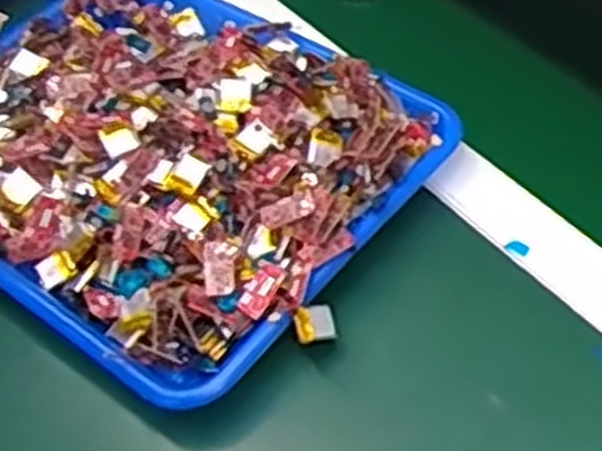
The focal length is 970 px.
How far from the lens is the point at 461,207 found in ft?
1.830

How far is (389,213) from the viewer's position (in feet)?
1.786

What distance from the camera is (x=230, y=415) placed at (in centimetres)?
51.6

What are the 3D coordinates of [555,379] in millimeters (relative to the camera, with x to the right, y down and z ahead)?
(130, 79, 482)

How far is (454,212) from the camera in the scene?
54.9 cm

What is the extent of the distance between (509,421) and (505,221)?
0.421ft

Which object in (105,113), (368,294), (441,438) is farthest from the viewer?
(105,113)

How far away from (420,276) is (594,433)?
127 millimetres

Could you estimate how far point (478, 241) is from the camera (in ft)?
1.740

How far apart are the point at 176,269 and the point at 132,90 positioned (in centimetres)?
13.8

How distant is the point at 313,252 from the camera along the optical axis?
0.519 m

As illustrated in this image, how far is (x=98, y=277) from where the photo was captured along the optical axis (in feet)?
1.813

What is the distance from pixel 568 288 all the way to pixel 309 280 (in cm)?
14.5

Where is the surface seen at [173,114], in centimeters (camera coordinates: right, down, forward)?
(-7.3, -6.5, 57.5)

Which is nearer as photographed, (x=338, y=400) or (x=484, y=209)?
(x=338, y=400)

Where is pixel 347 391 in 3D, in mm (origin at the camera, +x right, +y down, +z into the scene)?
(24, 86, 500)

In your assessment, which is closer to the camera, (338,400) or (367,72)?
(338,400)

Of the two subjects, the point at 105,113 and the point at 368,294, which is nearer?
the point at 368,294

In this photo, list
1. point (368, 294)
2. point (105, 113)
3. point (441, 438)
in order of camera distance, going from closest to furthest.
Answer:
point (441, 438)
point (368, 294)
point (105, 113)

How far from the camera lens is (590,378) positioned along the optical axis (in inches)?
18.83

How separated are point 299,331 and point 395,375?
0.055 metres

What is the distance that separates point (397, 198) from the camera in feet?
1.794

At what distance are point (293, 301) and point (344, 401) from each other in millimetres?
59
